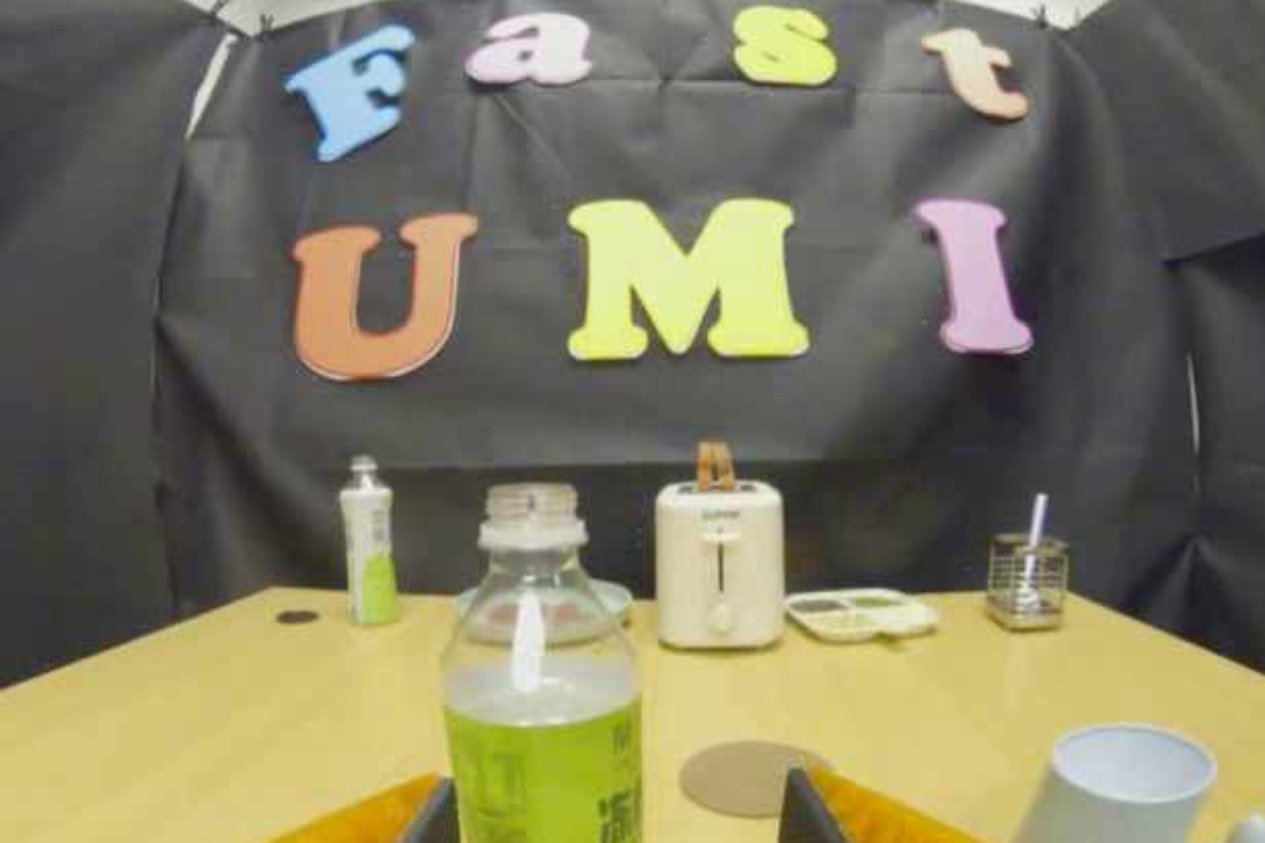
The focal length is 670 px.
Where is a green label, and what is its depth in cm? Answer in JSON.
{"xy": [541, 772], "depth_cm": 15.9}
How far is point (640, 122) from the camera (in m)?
0.89
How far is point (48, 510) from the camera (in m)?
0.71
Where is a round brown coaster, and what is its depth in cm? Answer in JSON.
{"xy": [733, 778], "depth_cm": 35.1}
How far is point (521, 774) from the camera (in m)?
0.16
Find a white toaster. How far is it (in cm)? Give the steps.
Pixel: (716, 521)
Edges: (657, 564), (782, 564)
Size in the image = 782 − 657 = 125 px
Physical size ≈ 12.1 cm
Distance = focal length × physical size ÷ size in the image = 670 × 12.1 ÷ 125 = 64.9 cm
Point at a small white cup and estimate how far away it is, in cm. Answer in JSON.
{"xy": [1072, 839], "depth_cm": 16.5}
